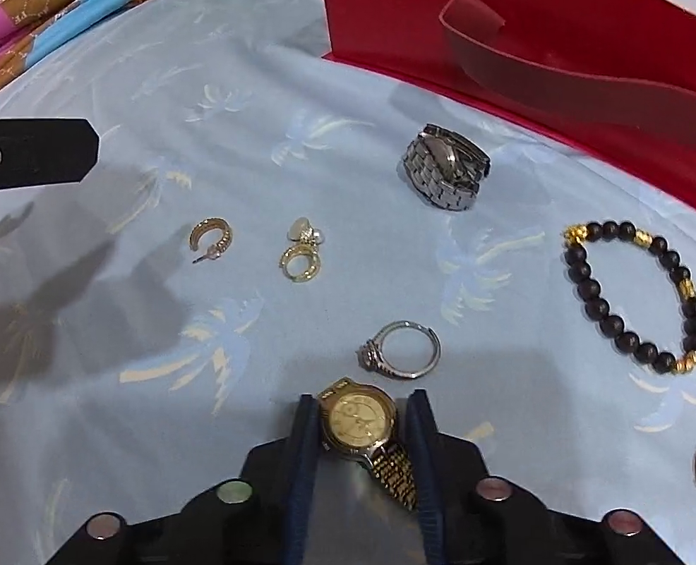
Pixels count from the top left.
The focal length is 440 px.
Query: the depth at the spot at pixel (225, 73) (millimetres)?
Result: 267 millimetres
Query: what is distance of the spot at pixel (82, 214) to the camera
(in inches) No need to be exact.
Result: 8 inches
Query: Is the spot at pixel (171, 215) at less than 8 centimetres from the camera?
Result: no
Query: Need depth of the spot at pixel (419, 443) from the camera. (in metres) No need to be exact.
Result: 0.10 metres
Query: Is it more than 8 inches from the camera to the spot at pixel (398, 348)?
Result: no
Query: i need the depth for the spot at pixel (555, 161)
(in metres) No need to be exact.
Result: 0.18 metres
